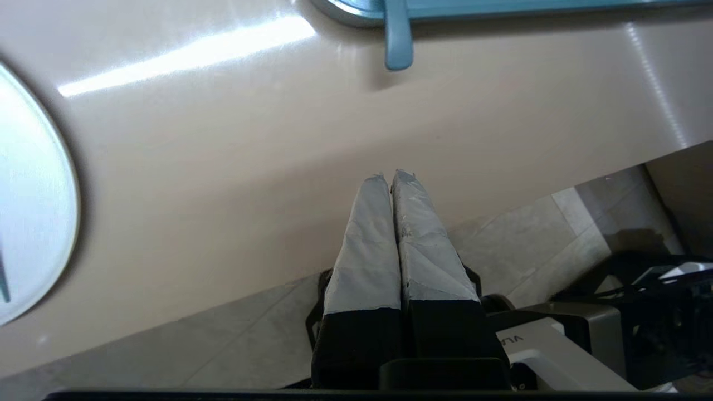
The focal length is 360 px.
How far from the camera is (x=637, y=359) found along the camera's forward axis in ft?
1.613

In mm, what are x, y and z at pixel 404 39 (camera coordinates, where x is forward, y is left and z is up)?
(272, -36, 125)

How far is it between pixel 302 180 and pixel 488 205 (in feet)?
0.648

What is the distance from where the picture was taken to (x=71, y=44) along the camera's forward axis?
0.288 m

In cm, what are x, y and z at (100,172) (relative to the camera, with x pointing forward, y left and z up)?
(31.3, 22.4, 2.8)

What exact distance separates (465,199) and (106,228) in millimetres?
346

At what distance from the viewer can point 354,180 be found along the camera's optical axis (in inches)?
14.00

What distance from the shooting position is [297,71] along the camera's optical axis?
0.321m

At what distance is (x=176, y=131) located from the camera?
1.045 feet

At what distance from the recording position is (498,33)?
33.9cm

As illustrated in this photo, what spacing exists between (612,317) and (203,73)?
1.828 feet

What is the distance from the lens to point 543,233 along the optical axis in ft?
4.544

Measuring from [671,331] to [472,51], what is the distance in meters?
0.483

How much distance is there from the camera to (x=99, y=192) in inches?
12.51

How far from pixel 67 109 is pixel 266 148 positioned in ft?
0.535

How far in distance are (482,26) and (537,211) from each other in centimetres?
117.7

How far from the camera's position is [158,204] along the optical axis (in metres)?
0.329

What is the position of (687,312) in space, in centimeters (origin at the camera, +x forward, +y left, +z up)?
(48.9, -45.2, -14.8)
